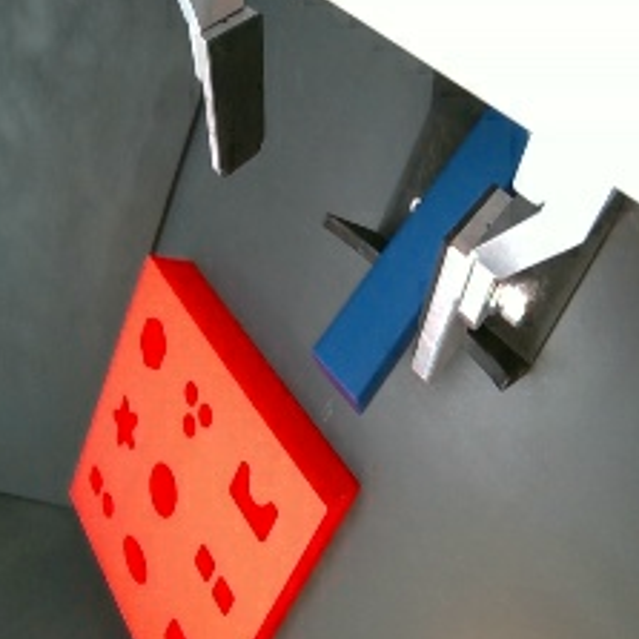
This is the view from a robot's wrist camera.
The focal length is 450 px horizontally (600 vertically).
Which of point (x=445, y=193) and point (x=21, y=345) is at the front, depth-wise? point (x=445, y=193)
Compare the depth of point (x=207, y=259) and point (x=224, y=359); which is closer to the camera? point (x=224, y=359)
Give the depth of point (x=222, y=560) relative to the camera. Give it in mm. 342
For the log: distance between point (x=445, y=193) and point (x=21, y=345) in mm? 446
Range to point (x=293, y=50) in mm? 368
